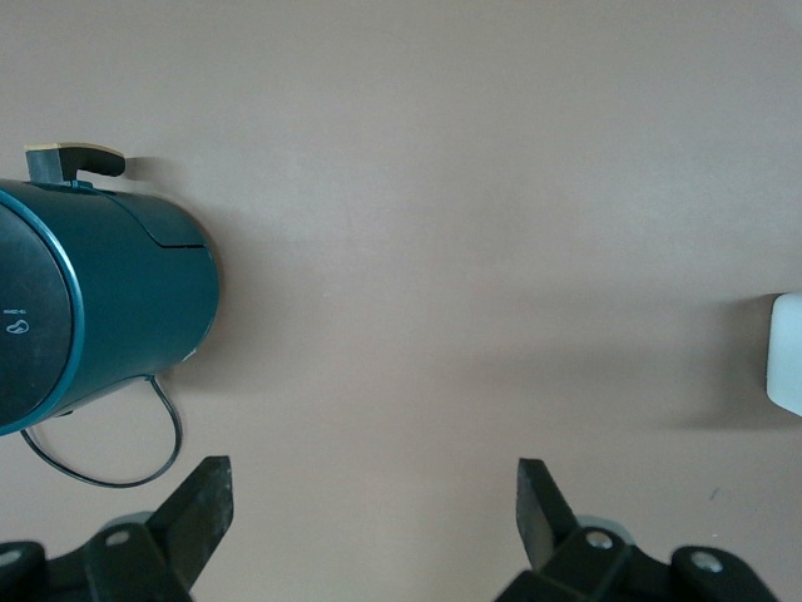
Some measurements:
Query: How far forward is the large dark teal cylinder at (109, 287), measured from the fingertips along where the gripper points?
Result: 0.251 m
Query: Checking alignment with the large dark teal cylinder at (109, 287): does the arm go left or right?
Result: left
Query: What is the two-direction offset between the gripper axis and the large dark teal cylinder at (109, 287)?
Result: left: 0.241 m, up: 0.056 m
